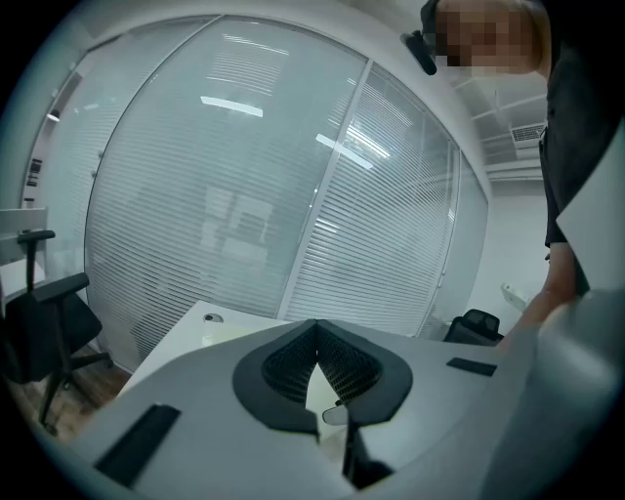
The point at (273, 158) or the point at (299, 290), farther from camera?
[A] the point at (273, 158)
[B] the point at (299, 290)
[B] the point at (299, 290)
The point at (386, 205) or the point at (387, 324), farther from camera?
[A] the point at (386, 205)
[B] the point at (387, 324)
[B] the point at (387, 324)
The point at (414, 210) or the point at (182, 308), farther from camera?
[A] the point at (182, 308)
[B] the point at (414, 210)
[B] the point at (414, 210)
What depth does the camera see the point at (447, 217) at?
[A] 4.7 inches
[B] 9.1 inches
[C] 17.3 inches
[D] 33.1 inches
[D] 33.1 inches
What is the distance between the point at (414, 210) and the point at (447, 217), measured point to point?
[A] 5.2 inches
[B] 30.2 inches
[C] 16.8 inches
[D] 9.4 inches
[C] 16.8 inches
